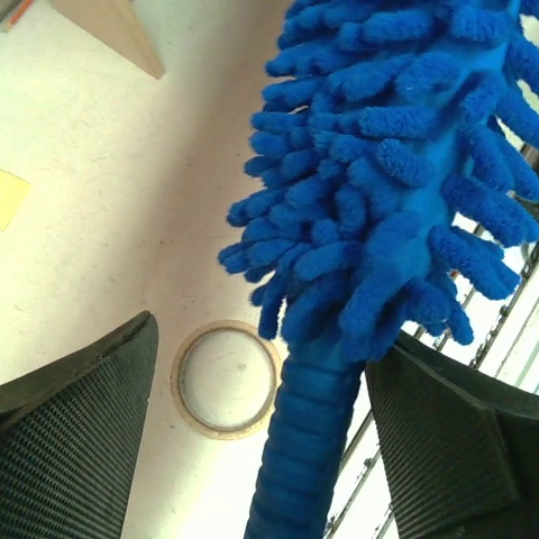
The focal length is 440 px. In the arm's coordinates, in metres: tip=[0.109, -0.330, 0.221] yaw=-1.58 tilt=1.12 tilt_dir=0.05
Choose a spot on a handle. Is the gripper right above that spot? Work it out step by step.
Handle: at (316, 395)
Going straight down, the gripper lands at: (291, 352)
Gap right in the picture ~ 0.019 m
Gap up in the picture ~ -0.023 m
Picture right, in the arm's axes = (cos(yaw), sin(yaw)) = (cos(-1.58), sin(-1.58)) = (-0.009, -1.000)
Picture up, in the arm's axes = (-sin(yaw), cos(yaw)) = (1.000, -0.009)
Move = gap right * picture right + gap up * picture up = 0.019 * (-0.009, -1.000) + (-0.023) * (1.000, -0.009) = (-0.023, -0.019) m
Goal = tip + move = (0.109, -0.330) + (-0.023, -0.019) = (0.086, -0.349) m
Distance to move = sqrt((-0.023)**2 + (-0.019)**2) = 0.030 m
Lined up (within 0.02 m)? 0.030 >= 0.02, so no
